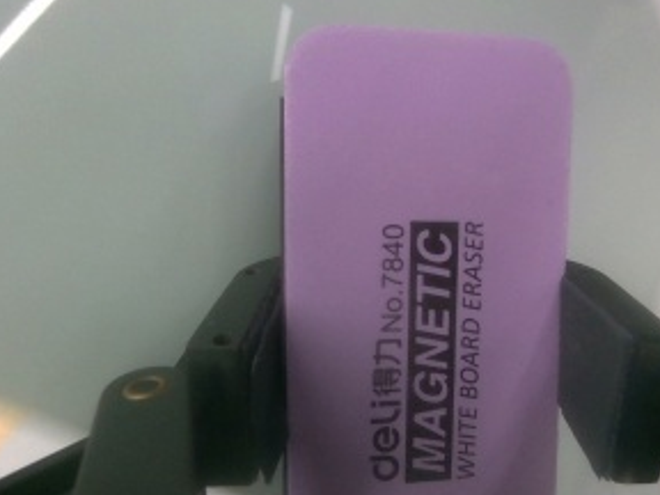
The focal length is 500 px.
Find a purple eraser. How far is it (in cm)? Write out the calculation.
Pixel: (429, 111)
Opposite edges: (285, 283), (558, 283)
Apparent size = 558 − 285 = 273 px
Actual size ≈ 4.4 cm
Depth = focal length × actual size / apparent size = 500 × 4.4 / 273 = 8.1 cm
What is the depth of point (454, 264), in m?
0.079
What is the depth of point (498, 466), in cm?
8.0
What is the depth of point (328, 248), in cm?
7.8
